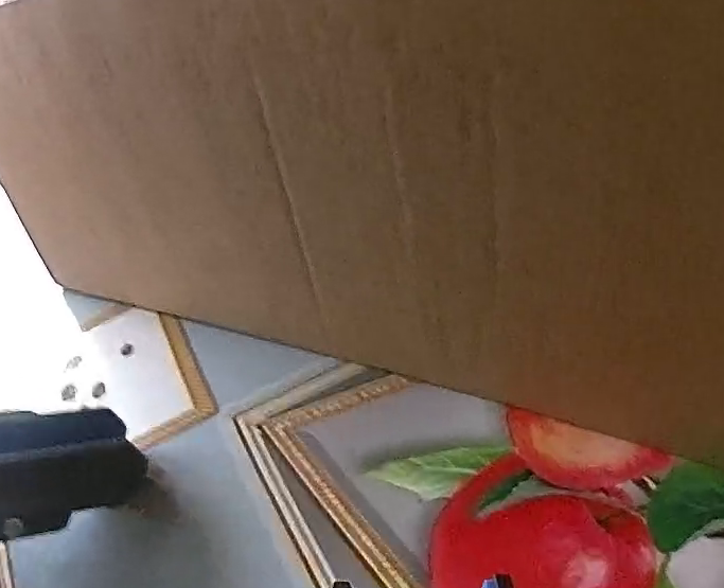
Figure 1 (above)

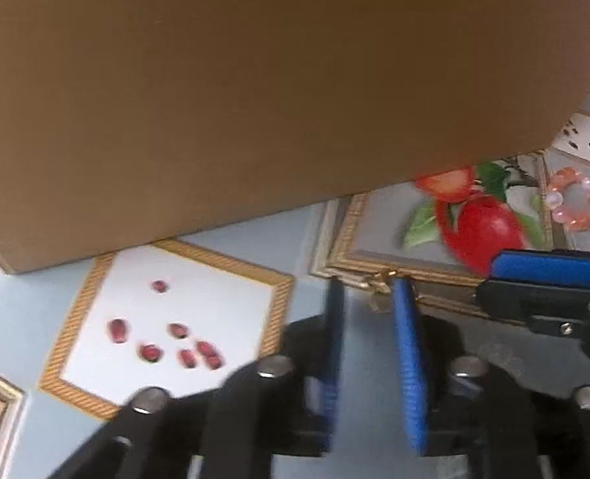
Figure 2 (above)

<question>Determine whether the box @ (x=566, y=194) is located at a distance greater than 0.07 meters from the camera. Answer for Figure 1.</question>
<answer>Yes</answer>
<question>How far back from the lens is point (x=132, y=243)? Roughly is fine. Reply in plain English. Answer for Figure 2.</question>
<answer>Point (x=132, y=243) sits about 0.13 meters away.</answer>
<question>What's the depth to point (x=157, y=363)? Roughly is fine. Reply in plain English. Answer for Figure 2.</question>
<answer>0.11 meters from the camera.</answer>
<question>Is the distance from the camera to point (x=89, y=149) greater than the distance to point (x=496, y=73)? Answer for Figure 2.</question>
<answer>No</answer>
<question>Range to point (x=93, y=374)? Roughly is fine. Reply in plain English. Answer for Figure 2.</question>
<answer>The depth is 0.10 meters.</answer>
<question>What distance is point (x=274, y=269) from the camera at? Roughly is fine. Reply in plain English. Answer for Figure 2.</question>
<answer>0.14 meters or so.</answer>
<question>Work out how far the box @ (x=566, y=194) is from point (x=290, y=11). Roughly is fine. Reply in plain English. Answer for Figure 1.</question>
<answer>My estimate is 0.06 meters.</answer>
